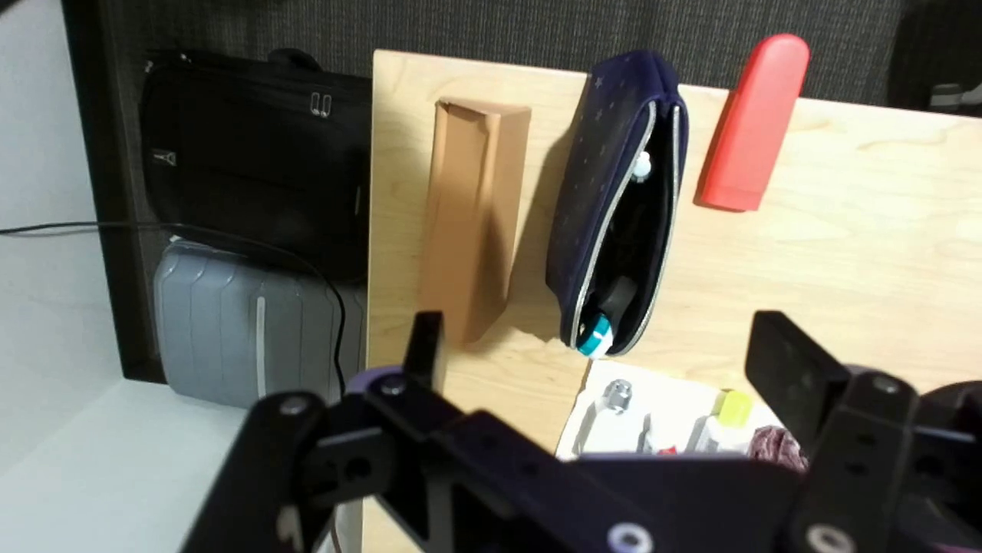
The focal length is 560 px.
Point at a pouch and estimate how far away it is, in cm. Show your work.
Position in the image: (584, 199)
Opposite edges: (590, 334), (648, 50)
Apparent size = sqrt((648 - 590)^2 + (334 - 50)^2) = 290 px
Real size: about 18.0 cm
Distance from the camera = focal length * real size / apparent size = 560 * 18.0 / 290 = 34.8 cm
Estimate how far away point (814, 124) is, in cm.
39.4
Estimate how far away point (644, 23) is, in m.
1.07
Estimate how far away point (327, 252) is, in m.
1.02
